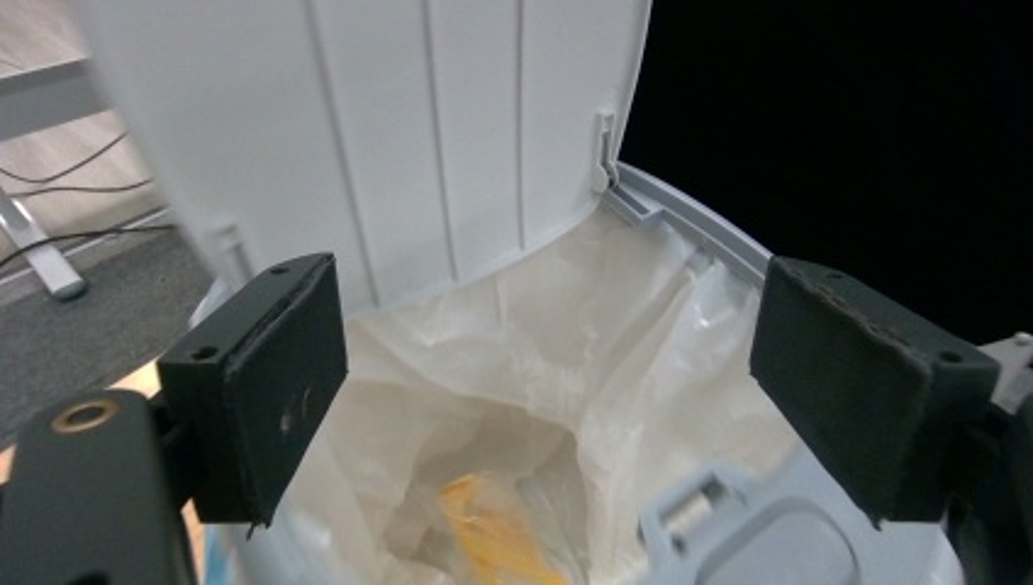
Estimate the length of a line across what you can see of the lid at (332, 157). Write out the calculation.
Physical size ≈ 16.2 cm
Edges: (147, 157), (612, 157)
Size in pixels = 612 − 147 = 465 px
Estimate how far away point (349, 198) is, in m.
0.169
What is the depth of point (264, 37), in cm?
13.1
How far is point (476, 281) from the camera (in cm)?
21.8
